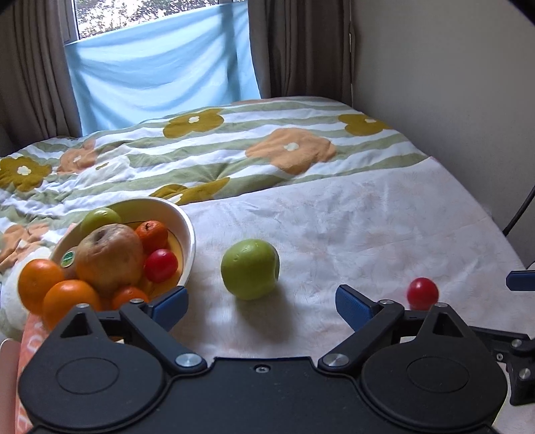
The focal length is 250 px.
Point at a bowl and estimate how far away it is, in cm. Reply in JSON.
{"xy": [140, 208], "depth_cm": 28.4}
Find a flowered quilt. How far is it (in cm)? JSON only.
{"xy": [238, 148], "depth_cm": 80.2}
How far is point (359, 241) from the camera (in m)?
0.26
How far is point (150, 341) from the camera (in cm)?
6.9
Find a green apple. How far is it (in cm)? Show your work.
Position in the image: (249, 265)
Endpoints: (250, 239), (250, 299)
Apparent size = 299 - 239 = 60 px
True size ≈ 5.1 cm
Distance = focal length * true size / apparent size = 250 * 5.1 / 60 = 21.2 cm
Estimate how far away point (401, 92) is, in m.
0.87
